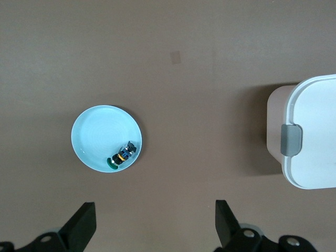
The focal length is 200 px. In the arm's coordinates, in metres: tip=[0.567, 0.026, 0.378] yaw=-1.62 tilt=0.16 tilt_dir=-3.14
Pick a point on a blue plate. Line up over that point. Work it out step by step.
Blue plate: pixel (97, 128)
Spot straight below the gripper: (164, 116)
Offset right in the picture ≈ -0.180 m
Offset up in the picture ≈ -0.031 m
Picture right, in the arm's axes = (cos(yaw), sin(yaw)) = (cos(-1.62), sin(-1.62)) = (-0.049, -0.999)
Picture up, in the arm's axes = (-sin(yaw), cos(yaw)) = (0.999, -0.049)
Move = offset right * picture right + offset up * picture up = -0.180 * (-0.049, -0.999) + (-0.031) * (0.999, -0.049) = (-0.022, 0.181) m
New position = tip + move = (0.567, 0.026) + (-0.022, 0.181) = (0.545, 0.207) m
Length of the move = sqrt((-0.022)^2 + 0.181^2) = 0.182 m
Already lined up (within 0.02 m)? 0.182 >= 0.02, so no
